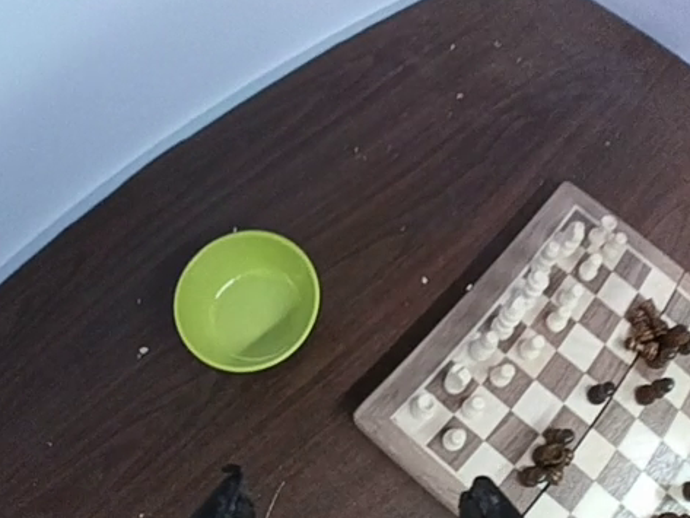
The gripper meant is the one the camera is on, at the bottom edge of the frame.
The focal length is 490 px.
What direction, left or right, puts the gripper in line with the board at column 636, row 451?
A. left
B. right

B

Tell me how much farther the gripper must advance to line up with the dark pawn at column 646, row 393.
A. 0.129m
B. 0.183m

B

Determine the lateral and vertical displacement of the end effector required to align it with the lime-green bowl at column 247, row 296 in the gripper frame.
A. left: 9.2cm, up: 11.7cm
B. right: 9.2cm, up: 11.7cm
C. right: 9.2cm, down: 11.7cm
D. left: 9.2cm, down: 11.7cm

D

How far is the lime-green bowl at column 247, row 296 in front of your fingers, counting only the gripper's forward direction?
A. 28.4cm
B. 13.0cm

A

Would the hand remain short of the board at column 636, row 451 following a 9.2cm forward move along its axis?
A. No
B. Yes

B

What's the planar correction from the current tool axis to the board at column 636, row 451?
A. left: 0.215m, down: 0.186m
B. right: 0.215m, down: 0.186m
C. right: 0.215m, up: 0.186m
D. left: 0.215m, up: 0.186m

B

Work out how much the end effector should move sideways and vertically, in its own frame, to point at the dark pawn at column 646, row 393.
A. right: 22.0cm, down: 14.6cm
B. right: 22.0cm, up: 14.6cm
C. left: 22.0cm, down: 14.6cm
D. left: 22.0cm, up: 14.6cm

A

